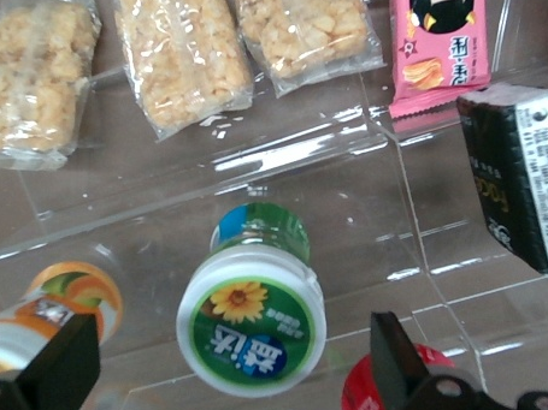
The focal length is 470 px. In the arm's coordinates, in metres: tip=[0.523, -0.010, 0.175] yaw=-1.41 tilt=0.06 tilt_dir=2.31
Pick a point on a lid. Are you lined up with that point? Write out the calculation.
Lid: pixel (229, 352)
Spot straight below the gripper: (241, 305)
Gap right in the picture ~ -0.005 m
Gap up in the picture ~ -0.019 m
Picture right, in the arm's axes = (cos(yaw), sin(yaw)) = (cos(-1.41), sin(-1.41)) = (0.160, -0.987)
Picture up, in the arm's axes = (-sin(yaw), cos(yaw)) = (0.987, 0.160)
Move = gap right * picture right + gap up * picture up = -0.005 * (0.160, -0.987) + (-0.019) * (0.987, 0.160) = (-0.020, 0.002) m
Target = tip + move = (0.523, -0.010) + (-0.020, 0.002) = (0.503, -0.008) m
Distance to move = sqrt((-0.020)**2 + 0.002**2) = 0.02010 m
Lined up (within 0.02 m)? 0.02010 >= 0.02, so no
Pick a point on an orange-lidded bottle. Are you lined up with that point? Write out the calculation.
Orange-lidded bottle: pixel (13, 342)
Spot straight below the gripper: (241, 305)
Gap right in the picture ~ -0.088 m
Gap up in the picture ~ -0.018 m
Picture right, in the arm's axes = (cos(yaw), sin(yaw)) = (cos(-1.41), sin(-1.41)) = (0.160, -0.987)
Picture up, in the arm's axes = (-sin(yaw), cos(yaw)) = (0.987, 0.160)
Move = gap right * picture right + gap up * picture up = -0.088 * (0.160, -0.987) + (-0.018) * (0.987, 0.160) = (-0.032, 0.084) m
Target = tip + move = (0.523, -0.010) + (-0.032, 0.084) = (0.491, 0.074) m
Distance to move = sqrt((-0.032)**2 + 0.084**2) = 0.090 m
Lined up (within 0.02 m)? 0.090 >= 0.02, so no
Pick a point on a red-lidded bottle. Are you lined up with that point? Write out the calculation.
Red-lidded bottle: pixel (360, 396)
Spot straight below the gripper: (241, 305)
Gap right in the picture ~ 0.043 m
Gap up in the picture ~ -0.039 m
Picture right, in the arm's axes = (cos(yaw), sin(yaw)) = (cos(-1.41), sin(-1.41)) = (0.160, -0.987)
Picture up, in the arm's axes = (-sin(yaw), cos(yaw)) = (0.987, 0.160)
Move = gap right * picture right + gap up * picture up = 0.043 * (0.160, -0.987) + (-0.039) * (0.987, 0.160) = (-0.032, -0.049) m
Target = tip + move = (0.523, -0.010) + (-0.032, -0.049) = (0.491, -0.059) m
Distance to move = sqrt((-0.032)**2 + (-0.049)**2) = 0.059 m
Lined up (within 0.02 m)? 0.059 >= 0.02, so no
